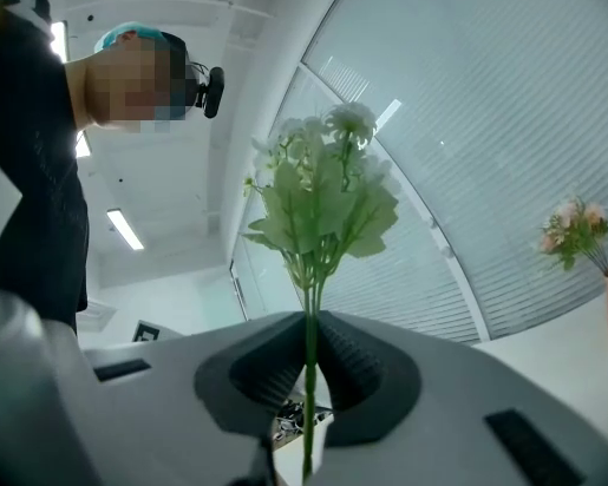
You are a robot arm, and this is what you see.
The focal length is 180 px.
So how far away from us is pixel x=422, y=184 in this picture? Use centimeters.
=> 50 cm
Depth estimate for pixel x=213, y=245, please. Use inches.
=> 144 in
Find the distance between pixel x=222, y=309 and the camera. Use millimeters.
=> 3276 mm
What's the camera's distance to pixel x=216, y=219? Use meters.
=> 3.28 m
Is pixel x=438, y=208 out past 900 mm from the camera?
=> no
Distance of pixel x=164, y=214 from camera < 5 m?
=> yes
